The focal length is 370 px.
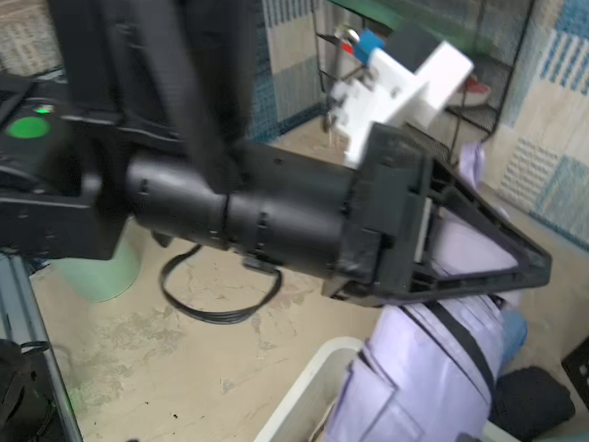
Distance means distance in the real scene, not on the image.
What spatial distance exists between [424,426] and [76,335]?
560 mm

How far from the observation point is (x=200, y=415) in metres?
0.462

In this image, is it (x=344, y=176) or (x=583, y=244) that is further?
(x=583, y=244)

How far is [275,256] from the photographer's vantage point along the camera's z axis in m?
0.181

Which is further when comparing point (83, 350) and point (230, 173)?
point (83, 350)

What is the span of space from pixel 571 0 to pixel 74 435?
820 mm

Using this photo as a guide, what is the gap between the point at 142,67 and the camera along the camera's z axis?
14.2cm

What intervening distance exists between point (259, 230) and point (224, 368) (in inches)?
15.15

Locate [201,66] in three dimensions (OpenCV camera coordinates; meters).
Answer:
(-0.033, -0.051, 0.139)

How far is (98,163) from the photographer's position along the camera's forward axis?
16.6 centimetres

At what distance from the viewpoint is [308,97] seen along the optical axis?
915 millimetres

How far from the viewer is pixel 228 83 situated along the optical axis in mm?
146

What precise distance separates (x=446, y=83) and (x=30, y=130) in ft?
0.685

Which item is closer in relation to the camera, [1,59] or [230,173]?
[230,173]

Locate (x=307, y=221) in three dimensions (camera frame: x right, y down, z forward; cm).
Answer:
(0.6, 0.1, 17.0)

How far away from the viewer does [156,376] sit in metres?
0.502

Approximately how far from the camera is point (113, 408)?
47.8 cm
